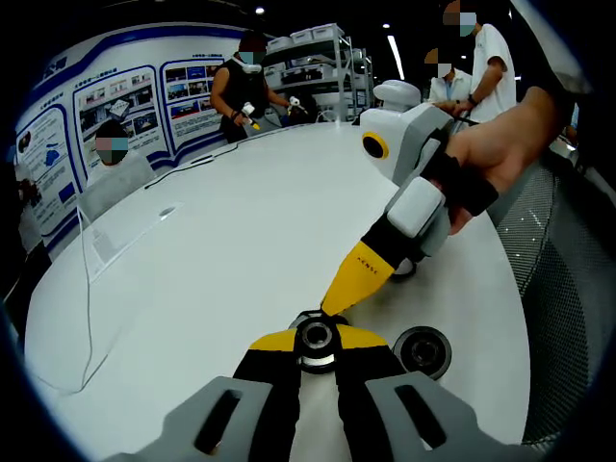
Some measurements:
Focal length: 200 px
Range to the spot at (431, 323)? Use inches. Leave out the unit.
5.2
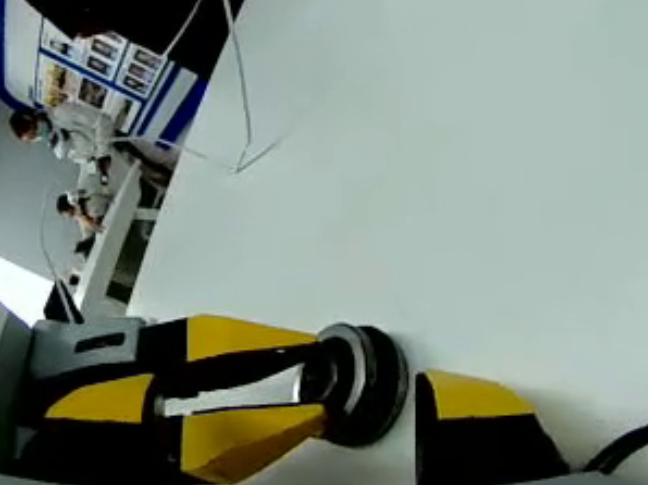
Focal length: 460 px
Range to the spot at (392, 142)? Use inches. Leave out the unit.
8.3
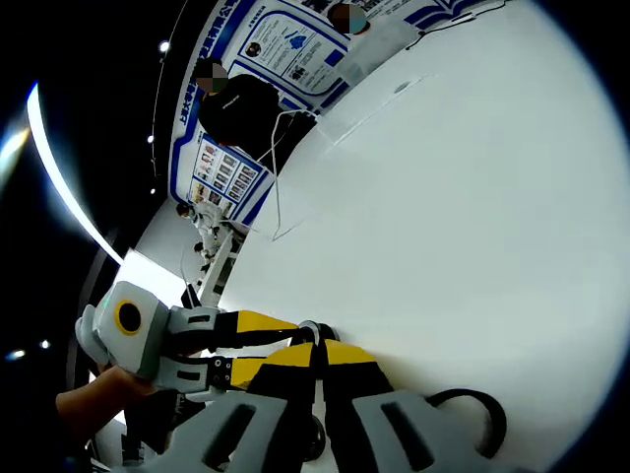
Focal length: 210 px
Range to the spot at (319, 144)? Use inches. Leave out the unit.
22.7
